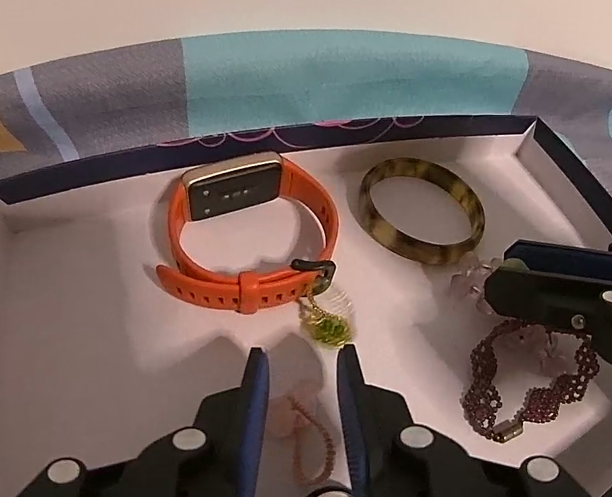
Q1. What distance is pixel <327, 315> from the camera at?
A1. It's about 0.152 meters away.

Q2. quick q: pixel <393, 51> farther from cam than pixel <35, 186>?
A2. yes

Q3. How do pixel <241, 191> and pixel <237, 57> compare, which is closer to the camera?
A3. It looks like pixel <241, 191> is nearer.

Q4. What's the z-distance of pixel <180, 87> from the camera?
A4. It's about 0.204 meters away.

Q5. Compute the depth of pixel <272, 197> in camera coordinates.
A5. 0.180 meters.

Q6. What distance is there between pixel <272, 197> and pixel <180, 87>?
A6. Looks like 0.086 meters.

